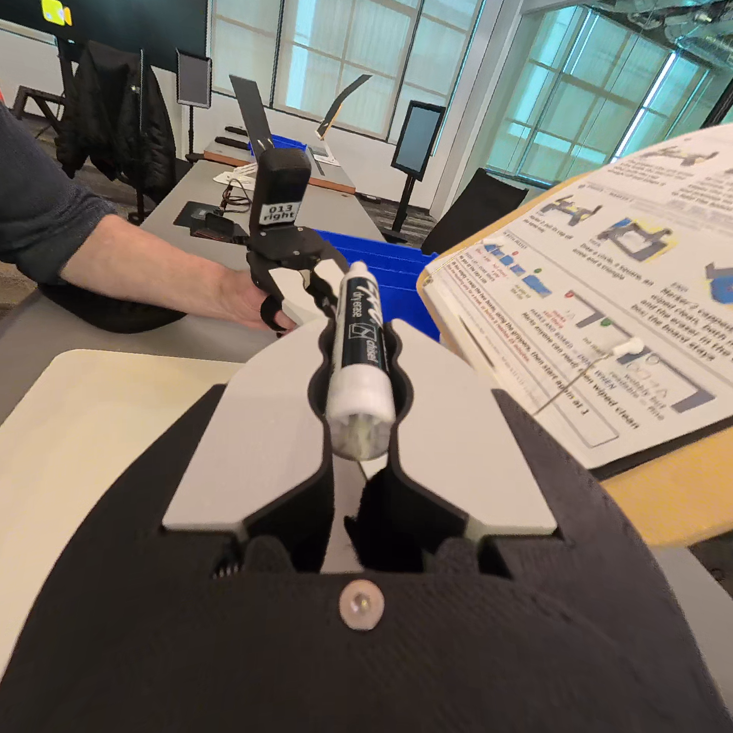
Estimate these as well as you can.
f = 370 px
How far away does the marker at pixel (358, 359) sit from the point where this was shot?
~10.1 cm
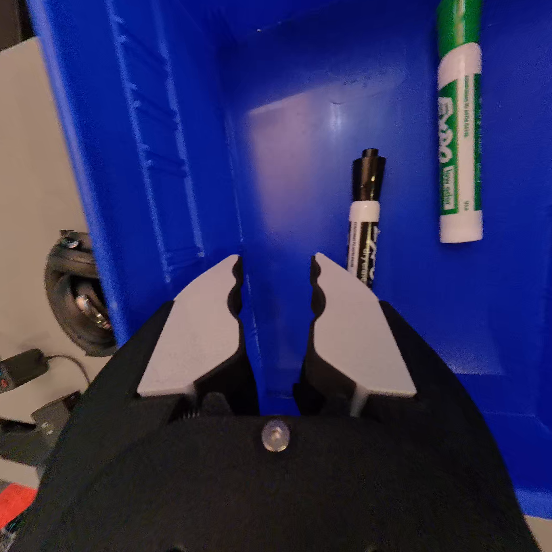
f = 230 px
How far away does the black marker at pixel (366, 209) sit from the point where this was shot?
~13.6 cm
